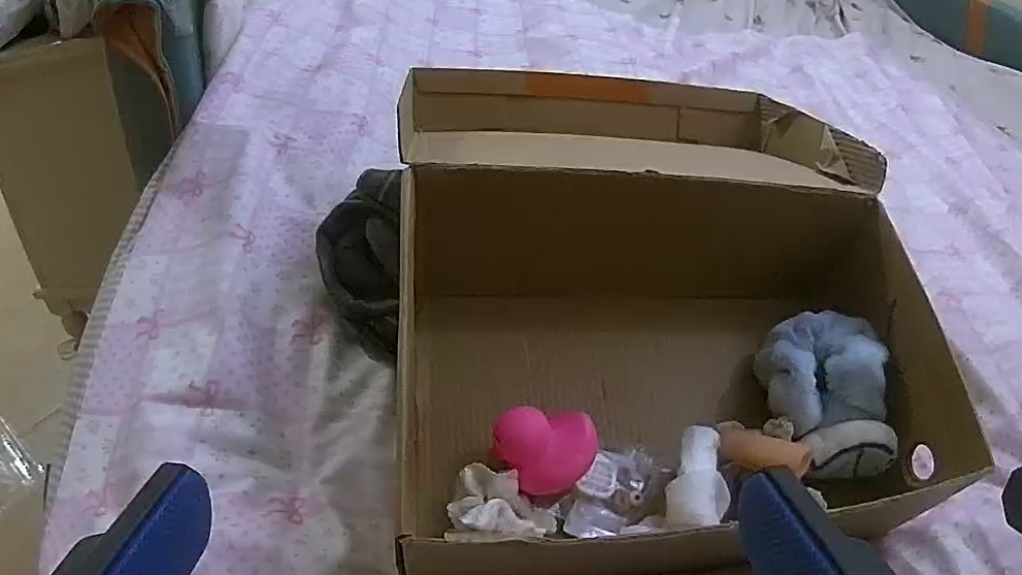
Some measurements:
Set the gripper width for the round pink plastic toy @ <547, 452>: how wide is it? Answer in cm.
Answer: around 5.0 centimetres
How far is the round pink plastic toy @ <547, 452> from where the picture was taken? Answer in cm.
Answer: around 29.5 centimetres
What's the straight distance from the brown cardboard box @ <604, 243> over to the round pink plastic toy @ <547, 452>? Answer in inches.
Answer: around 4.9 inches
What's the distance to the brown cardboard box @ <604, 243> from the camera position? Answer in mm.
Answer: around 353 millimetres
